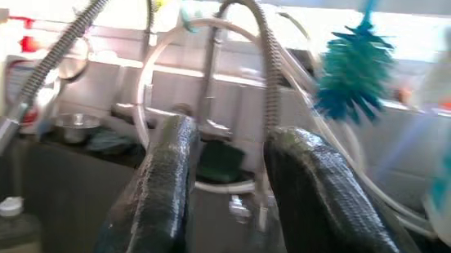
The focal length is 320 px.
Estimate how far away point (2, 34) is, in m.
0.567
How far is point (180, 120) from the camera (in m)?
0.093
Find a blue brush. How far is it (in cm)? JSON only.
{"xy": [359, 61], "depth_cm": 27.0}
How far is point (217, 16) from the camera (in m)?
0.414
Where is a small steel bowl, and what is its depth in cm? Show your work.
Position in the image: (78, 126)
Opposite edges: (56, 128), (96, 128)
Apparent size = 96 − 56 = 40 px
Physical size ≈ 6.6 cm
Distance from the camera = focal length × physical size / apparent size = 320 × 6.6 / 40 = 52.8 cm
